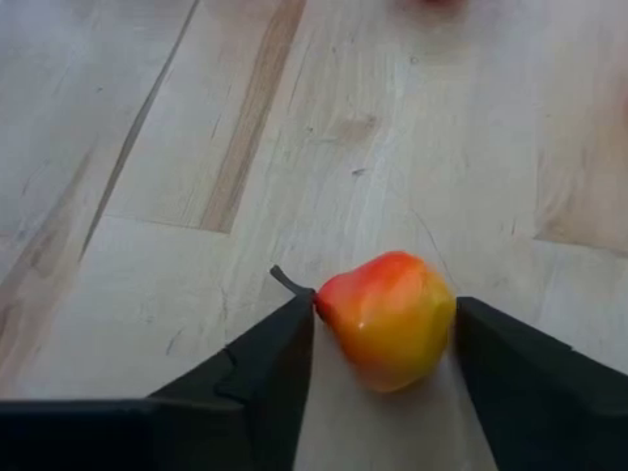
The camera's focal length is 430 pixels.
Q1. The yellow-red fruit at x=385, y=302 — depth? Tell me briefly.
A1. 88 mm or so.

Q2. How much jaw opening does the yellow-red fruit at x=385, y=302 require? Tell me briefly.
A2. That'd be about 26 mm.

